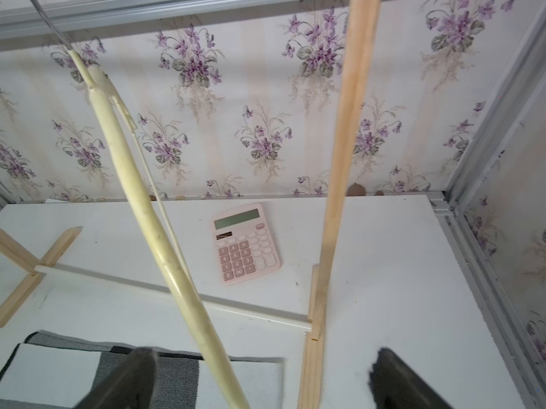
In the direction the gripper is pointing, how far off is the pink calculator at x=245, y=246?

38.5 centimetres

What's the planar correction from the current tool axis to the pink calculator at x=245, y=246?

2.7 centimetres to the left, 20.4 centimetres down

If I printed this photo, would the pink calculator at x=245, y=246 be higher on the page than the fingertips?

yes

